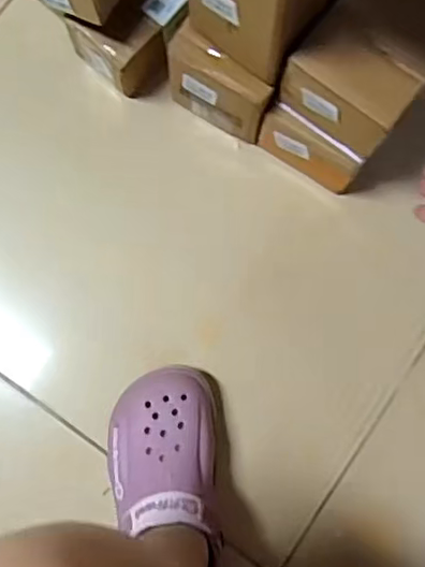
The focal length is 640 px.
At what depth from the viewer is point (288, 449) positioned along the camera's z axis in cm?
69.6

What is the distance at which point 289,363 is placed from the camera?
713mm

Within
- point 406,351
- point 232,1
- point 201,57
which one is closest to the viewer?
point 232,1

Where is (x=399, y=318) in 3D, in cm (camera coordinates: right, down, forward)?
(20.0, 3.6, 69.0)

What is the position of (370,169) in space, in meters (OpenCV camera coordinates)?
(0.169, -0.123, 0.686)

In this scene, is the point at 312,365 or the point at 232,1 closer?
the point at 232,1

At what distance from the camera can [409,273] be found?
2.260 feet

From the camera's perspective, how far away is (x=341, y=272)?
0.703 m

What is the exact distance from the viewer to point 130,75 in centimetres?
66.8

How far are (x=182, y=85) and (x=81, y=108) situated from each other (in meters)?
0.159

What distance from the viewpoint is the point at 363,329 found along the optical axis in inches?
27.52

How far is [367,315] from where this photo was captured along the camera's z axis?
699 mm

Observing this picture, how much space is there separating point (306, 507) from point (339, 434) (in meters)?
0.084

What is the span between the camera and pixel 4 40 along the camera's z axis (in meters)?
0.720

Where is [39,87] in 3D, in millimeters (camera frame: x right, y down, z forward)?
(-201, -228, 741)

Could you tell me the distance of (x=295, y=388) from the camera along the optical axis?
27.87 inches

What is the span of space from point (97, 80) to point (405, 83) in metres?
0.358

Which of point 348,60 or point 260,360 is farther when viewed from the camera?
point 260,360

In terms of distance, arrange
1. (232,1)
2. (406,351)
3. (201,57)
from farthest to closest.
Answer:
(406,351) > (201,57) > (232,1)

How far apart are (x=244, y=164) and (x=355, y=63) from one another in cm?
19.6

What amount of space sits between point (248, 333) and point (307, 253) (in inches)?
4.38

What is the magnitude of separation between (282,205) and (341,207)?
0.064m

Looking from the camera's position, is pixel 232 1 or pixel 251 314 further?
pixel 251 314
